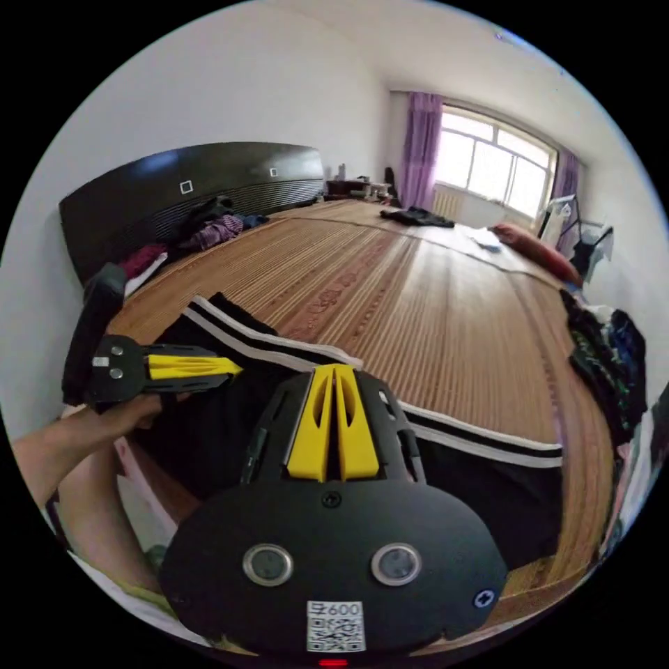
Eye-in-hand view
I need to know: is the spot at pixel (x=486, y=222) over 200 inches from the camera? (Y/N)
N

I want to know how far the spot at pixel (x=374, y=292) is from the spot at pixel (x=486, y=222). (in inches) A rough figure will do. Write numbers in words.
one hundred seventy-five inches

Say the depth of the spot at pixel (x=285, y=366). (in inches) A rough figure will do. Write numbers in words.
ten inches

